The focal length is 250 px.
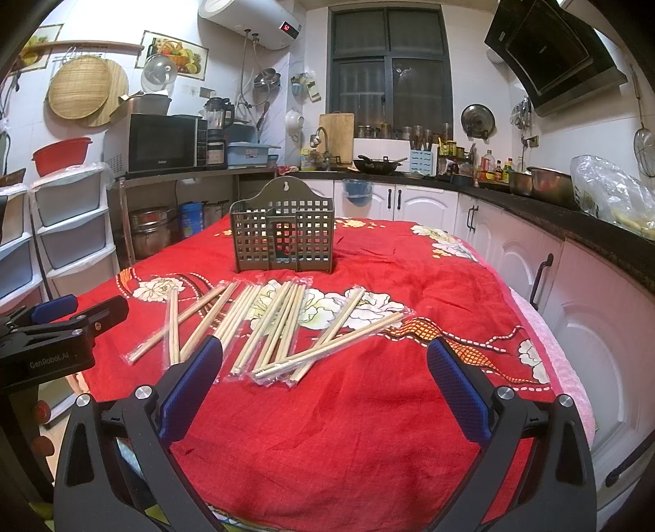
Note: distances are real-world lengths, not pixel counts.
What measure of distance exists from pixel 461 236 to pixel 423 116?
1.257 meters

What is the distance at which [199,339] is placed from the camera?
0.246 m

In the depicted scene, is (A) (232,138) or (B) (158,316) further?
(A) (232,138)

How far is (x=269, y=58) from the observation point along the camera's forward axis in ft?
5.252

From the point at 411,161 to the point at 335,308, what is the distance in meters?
1.910

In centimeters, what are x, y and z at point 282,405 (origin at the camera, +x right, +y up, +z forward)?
(-3.4, -10.7, 17.6)

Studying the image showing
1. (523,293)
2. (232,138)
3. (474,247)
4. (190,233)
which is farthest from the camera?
(232,138)

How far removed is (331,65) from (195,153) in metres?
1.732

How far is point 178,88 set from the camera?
107.1 centimetres

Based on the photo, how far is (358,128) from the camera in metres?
1.974

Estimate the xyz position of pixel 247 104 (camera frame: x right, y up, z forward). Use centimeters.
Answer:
(-64.1, 136.7, 168.6)

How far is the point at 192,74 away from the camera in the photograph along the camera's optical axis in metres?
1.113

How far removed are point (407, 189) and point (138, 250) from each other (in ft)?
4.927

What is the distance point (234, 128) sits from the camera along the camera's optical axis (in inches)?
56.48

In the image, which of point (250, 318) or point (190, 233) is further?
point (190, 233)

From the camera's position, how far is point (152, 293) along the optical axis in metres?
0.339

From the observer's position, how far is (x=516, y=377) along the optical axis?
17.9 centimetres
